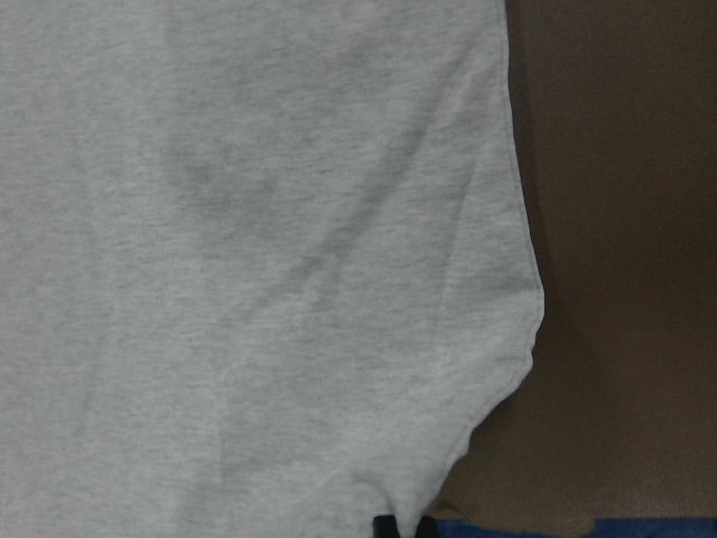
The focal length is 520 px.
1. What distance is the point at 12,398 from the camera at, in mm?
266 millimetres
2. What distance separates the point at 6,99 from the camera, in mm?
256 millimetres
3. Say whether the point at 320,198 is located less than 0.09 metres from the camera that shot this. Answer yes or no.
no
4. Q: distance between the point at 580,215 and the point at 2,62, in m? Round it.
0.28 metres
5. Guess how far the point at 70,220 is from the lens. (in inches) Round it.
10 inches
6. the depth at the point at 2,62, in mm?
255 millimetres
